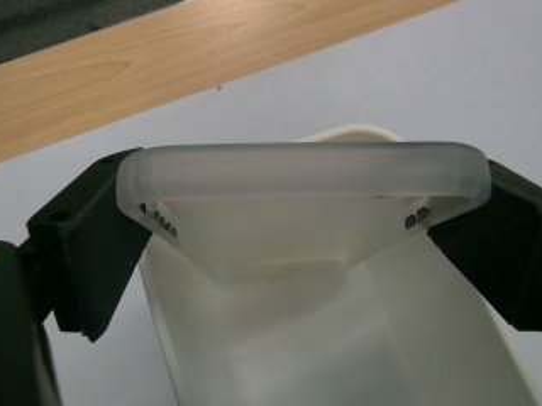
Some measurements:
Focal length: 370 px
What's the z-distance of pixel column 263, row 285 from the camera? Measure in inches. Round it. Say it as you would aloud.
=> eight inches
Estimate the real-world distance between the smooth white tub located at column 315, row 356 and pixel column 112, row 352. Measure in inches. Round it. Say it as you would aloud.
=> four inches
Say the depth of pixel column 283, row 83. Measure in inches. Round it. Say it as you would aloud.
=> ten inches
